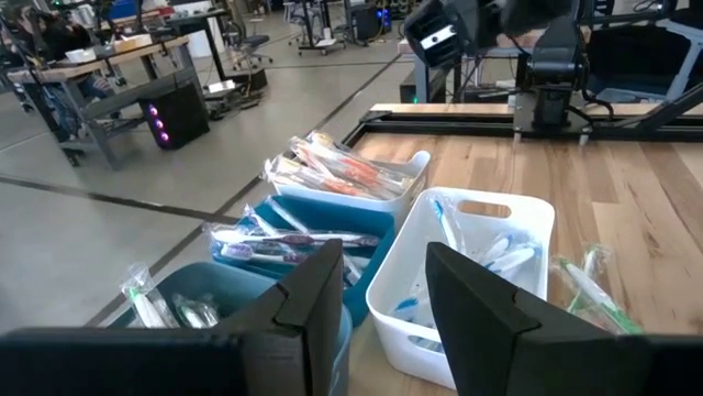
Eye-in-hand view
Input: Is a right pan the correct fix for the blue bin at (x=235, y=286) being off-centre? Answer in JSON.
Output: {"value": "no"}
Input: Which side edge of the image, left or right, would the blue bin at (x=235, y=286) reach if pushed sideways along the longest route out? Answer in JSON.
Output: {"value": "right"}
